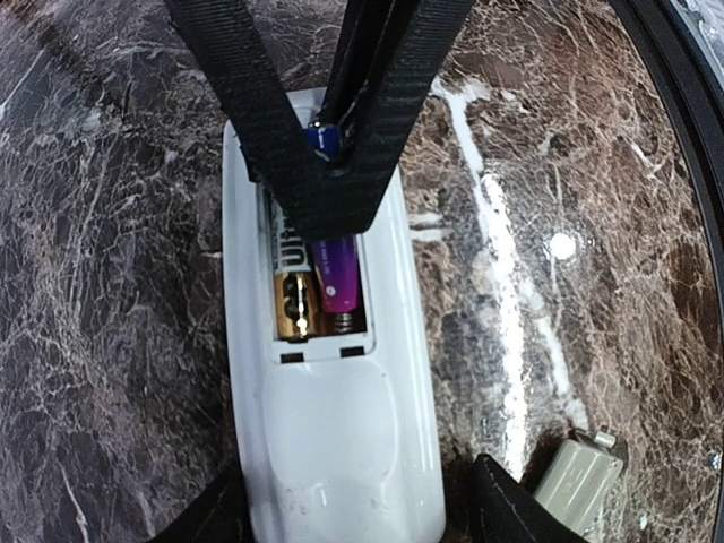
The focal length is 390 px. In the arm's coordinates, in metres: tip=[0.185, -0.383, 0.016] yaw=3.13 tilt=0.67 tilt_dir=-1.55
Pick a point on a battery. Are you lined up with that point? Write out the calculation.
Battery: at (298, 302)
Where the gripper would land, going straight down: (362, 478)
Gap right in the picture ≈ -0.014 m
Gap up in the picture ≈ 0.046 m
Picture right, in the arm's axes = (cos(yaw), sin(yaw)) = (cos(3.13), sin(3.13)) = (-1.000, 0.012)
Picture up, in the arm's axes = (-sin(yaw), cos(yaw)) = (-0.012, -1.000)
Move = gap right · picture right + gap up · picture up = -0.014 · (-1.000, 0.012) + 0.046 · (-0.012, -1.000) = (0.013, -0.046) m
Target = tip + move = (0.185, -0.383) + (0.013, -0.046) = (0.198, -0.429) m
Distance to move = √(0.013² + (-0.046)²) = 0.048 m
Lined up (within 0.02 m)? 0.048 ≥ 0.02, so no
